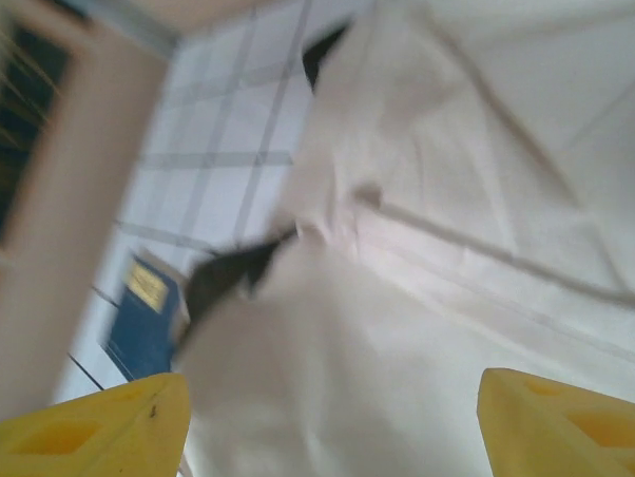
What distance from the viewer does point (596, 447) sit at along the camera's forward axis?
58 millimetres

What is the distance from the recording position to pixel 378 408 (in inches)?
9.45

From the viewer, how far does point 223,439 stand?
22.2 centimetres

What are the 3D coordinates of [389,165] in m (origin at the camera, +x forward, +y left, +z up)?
(0.252, -0.044, 0.044)

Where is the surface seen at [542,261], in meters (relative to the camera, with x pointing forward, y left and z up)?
(0.196, -0.108, -0.011)

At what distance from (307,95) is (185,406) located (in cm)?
35.4

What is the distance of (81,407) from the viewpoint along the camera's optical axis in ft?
0.243

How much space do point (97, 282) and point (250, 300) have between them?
417 mm

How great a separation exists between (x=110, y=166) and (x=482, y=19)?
61.4 cm

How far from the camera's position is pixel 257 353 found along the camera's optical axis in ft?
0.889

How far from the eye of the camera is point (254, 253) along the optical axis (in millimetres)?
303

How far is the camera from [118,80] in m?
0.678

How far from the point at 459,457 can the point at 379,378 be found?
58 mm

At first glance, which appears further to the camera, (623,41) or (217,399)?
(217,399)

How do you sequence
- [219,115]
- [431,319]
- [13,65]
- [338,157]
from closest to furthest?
[431,319]
[338,157]
[219,115]
[13,65]

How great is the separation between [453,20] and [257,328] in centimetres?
23.6

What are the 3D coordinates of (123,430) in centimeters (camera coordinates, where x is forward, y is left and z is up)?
(6.7, 3.1, -3.1)

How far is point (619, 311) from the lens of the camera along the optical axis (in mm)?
172

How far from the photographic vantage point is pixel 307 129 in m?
0.361

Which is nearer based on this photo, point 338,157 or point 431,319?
point 431,319

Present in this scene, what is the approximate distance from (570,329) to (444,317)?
6.2 centimetres

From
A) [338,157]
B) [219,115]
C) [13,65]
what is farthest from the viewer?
[13,65]
